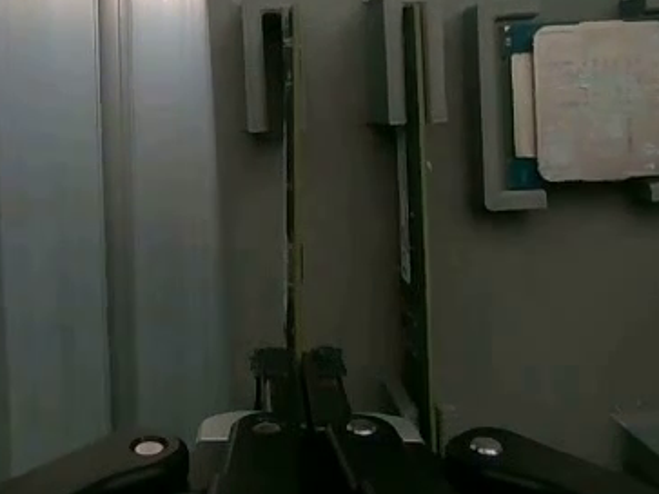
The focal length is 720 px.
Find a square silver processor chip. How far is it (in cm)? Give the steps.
Location: (609, 77)
Edge pixels: (606, 22), (612, 180)
Apparent size = √((612 − 606)² + (180 − 22)²) = 158 px
Physical size ≈ 4.3 cm
Depth = focal length × physical size ÷ apparent size = 720 × 4.3 ÷ 158 = 19.6 cm
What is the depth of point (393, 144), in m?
0.20
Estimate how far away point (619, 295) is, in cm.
20.9
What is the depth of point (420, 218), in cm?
18.2
